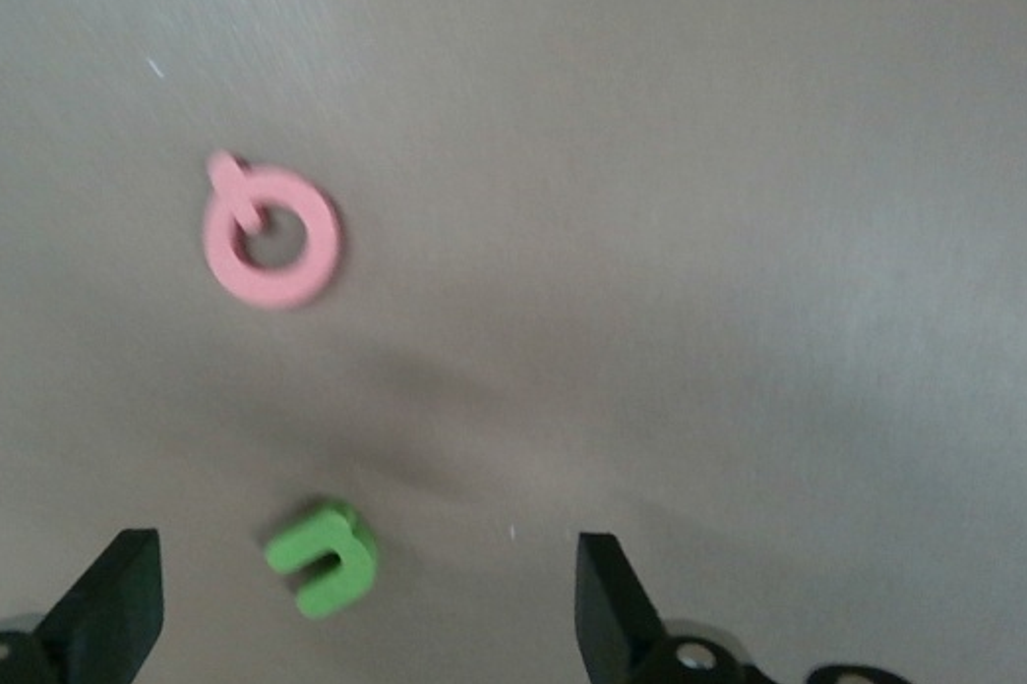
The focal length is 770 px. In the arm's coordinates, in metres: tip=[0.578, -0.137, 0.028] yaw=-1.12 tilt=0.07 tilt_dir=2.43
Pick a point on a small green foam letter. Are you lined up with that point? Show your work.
Small green foam letter: pixel (333, 529)
Going straight down, the gripper lands at: (384, 514)
Offset right in the picture ≈ -0.013 m
Offset up in the picture ≈ -0.001 m
Picture right, in the arm's axes = (cos(yaw), sin(yaw)) = (cos(-1.12), sin(-1.12)) = (0.436, -0.900)
Picture up, in the arm's axes = (-sin(yaw), cos(yaw)) = (0.900, 0.436)
Move = offset right · picture right + offset up · picture up = -0.013 · (0.436, -0.900) + (-0.001) · (0.900, 0.436) = (-0.007, 0.011) m
New position = tip + move = (0.578, -0.137) + (-0.007, 0.011) = (0.571, -0.126) m
Distance to move = √((-0.007)² + 0.011²) = 0.013 m
Lined up (within 0.02 m)? 0.013 < 0.02, so yes
